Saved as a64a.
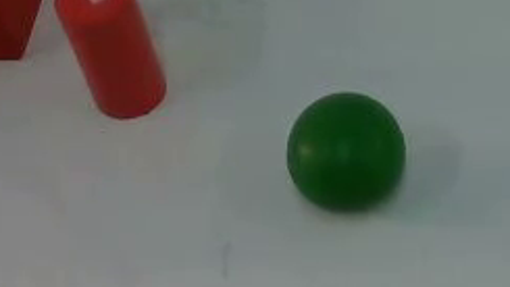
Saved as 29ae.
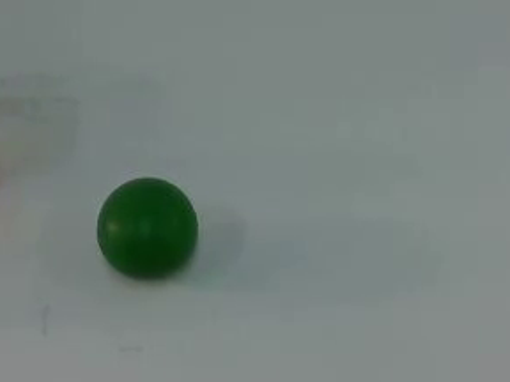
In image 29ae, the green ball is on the left.
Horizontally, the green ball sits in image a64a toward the right.
